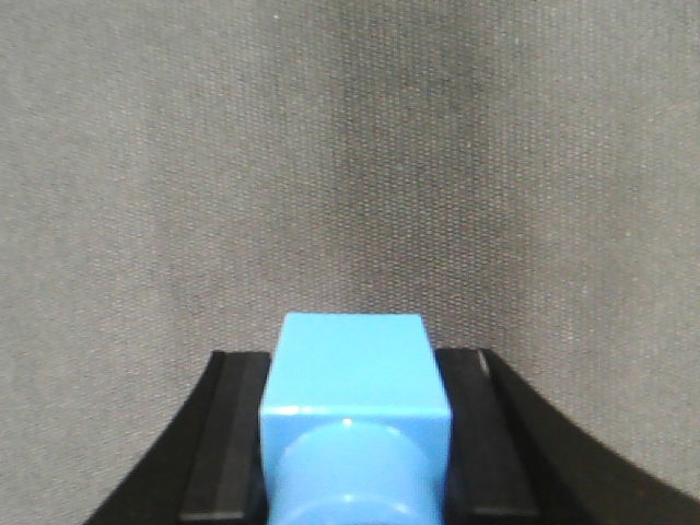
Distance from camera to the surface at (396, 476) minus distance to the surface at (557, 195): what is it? -0.118 m
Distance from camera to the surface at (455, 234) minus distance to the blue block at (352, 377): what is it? 0.107 m
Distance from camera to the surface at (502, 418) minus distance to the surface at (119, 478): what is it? -0.127 m
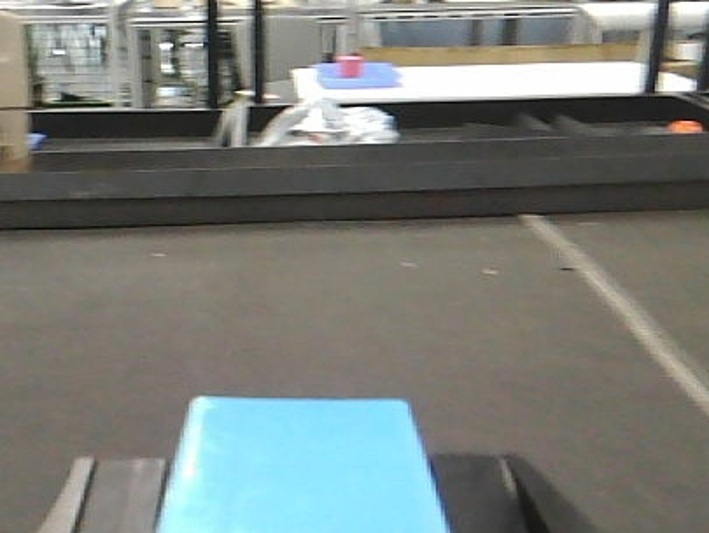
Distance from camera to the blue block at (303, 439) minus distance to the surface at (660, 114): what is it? -1.877 m
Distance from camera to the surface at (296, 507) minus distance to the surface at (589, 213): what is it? -1.071 m
